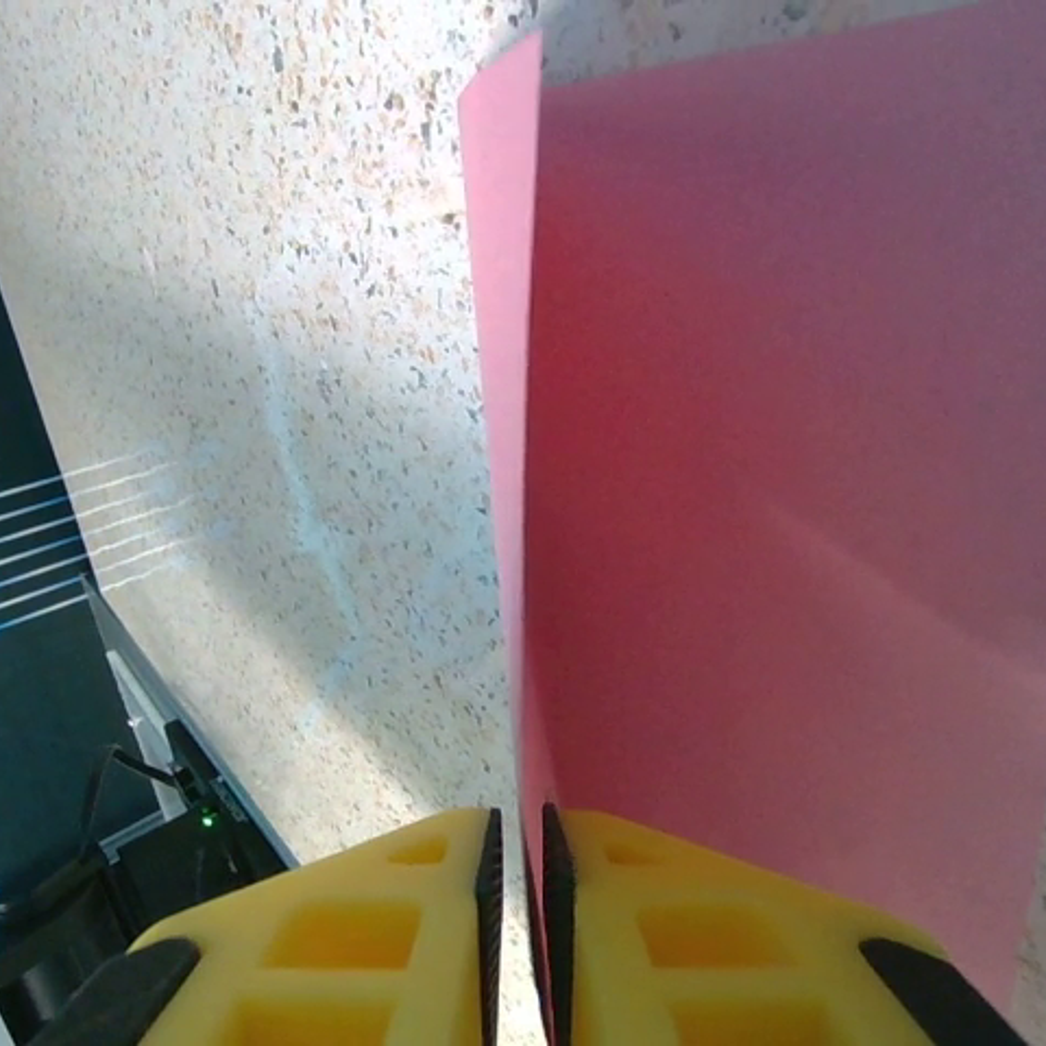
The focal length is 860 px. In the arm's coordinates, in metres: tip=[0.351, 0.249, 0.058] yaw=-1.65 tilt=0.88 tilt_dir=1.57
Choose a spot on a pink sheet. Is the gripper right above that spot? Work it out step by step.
Pink sheet: at (800, 441)
Going straight down, the gripper lands at: (794, 662)
Error right in the picture ≈ -0.005 m
Error up in the picture ≈ 0.033 m
Picture right, in the arm's axes = (cos(yaw), sin(yaw)) = (cos(-1.65), sin(-1.65)) = (-0.079, -0.997)
Picture up, in the arm's axes = (-sin(yaw), cos(yaw)) = (0.997, -0.079)
Move = error right × picture right + error up × picture up = -0.005 × (-0.079, -0.997) + 0.033 × (0.997, -0.079) = (0.033, 0.002) m
Goal = tip + move = (0.351, 0.249) + (0.033, 0.002) = (0.384, 0.251) m
Length of the move = √(0.033² + 0.002²) = 0.033 m
Lined up (within 0.02 m)? 0.033 ≥ 0.02, so no
